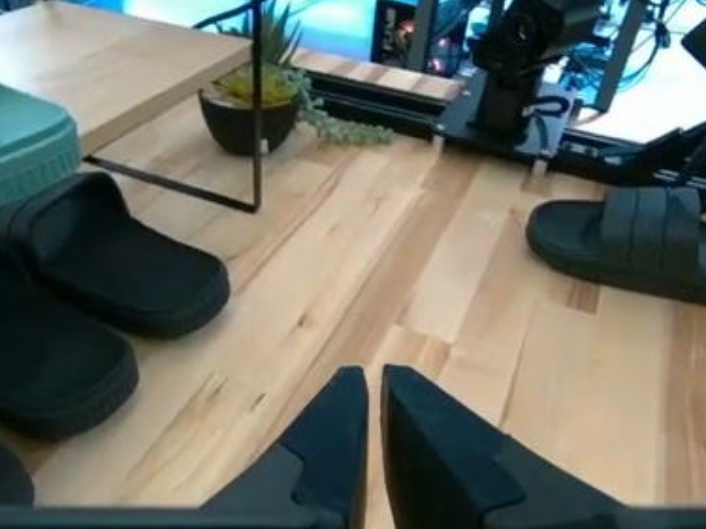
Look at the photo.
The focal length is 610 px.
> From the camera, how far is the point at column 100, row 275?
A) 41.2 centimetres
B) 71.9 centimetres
A)
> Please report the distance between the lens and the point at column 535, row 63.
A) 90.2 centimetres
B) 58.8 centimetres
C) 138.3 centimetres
B)
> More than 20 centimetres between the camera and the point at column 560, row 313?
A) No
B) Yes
B)
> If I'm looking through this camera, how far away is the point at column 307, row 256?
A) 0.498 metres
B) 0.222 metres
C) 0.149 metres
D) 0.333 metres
A)
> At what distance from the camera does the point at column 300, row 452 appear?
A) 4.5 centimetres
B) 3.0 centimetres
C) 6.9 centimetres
C)
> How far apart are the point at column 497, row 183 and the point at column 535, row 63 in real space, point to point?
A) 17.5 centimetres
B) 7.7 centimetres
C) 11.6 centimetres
C)
